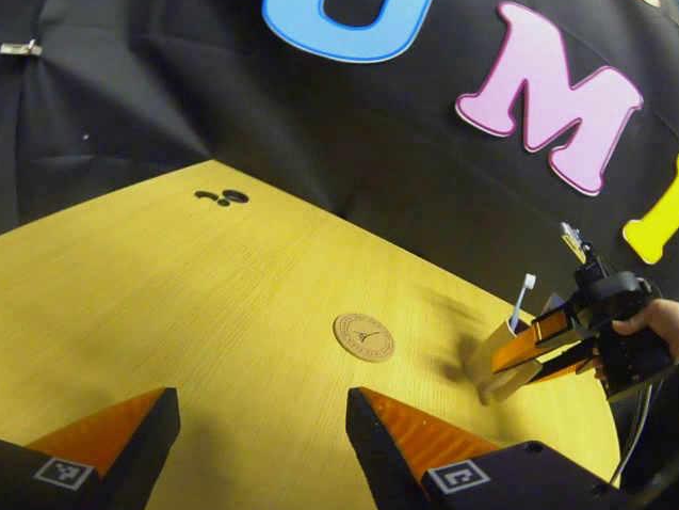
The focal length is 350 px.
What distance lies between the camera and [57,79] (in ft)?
1.333

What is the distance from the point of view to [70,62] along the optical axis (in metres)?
0.406

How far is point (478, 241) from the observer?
68.7cm

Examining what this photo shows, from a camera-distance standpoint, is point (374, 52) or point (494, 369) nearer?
point (494, 369)

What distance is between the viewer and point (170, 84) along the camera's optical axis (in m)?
0.556

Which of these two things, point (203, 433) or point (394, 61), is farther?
point (394, 61)

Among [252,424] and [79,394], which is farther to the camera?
[252,424]

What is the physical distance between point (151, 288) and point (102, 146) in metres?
0.485

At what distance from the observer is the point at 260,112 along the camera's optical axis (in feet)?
2.014

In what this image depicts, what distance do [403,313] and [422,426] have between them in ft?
1.338

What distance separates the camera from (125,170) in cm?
62.0

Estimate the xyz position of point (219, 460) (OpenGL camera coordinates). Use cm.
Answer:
(-8.0, -17.7, -20.1)

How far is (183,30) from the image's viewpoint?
0.481 metres

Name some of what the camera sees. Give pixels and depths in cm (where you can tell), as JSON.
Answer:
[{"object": "cup", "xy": [492, 360], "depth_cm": 38.0}, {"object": "desk", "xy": [183, 301], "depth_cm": 32.8}, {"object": "toothbrush", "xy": [523, 290]}, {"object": "coaster", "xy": [364, 336], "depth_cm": 42.3}]

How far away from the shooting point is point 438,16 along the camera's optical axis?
17.17 inches

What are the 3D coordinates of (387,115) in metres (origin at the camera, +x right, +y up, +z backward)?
(0.098, 0.284, -0.574)

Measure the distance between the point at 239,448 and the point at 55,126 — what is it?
2.339 feet

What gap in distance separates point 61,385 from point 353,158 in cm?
62.0
